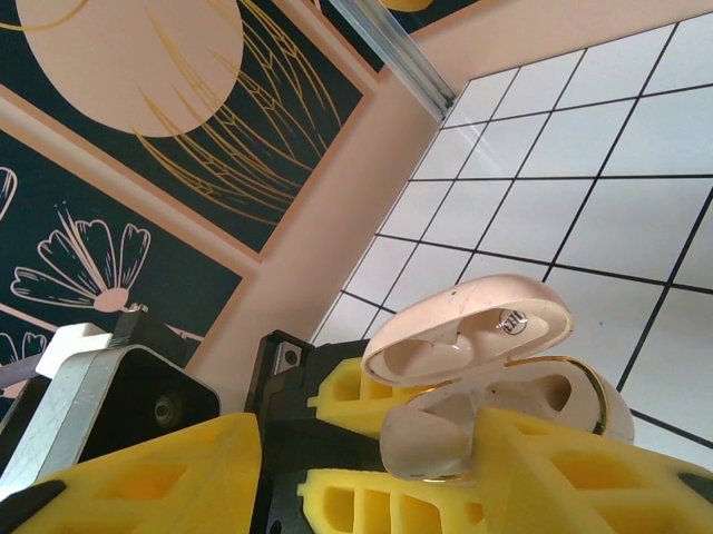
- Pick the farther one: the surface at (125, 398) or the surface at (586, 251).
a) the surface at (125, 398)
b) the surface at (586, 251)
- b) the surface at (586, 251)
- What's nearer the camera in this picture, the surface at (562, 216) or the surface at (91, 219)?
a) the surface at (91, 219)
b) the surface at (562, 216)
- b) the surface at (562, 216)
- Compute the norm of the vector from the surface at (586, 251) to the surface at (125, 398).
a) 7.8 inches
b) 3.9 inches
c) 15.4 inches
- c) 15.4 inches
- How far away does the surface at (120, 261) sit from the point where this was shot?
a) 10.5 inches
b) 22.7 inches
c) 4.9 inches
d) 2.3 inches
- b) 22.7 inches
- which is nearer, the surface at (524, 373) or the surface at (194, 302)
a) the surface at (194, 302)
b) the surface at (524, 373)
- b) the surface at (524, 373)
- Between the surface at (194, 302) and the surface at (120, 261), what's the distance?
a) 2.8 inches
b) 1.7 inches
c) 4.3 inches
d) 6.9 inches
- c) 4.3 inches
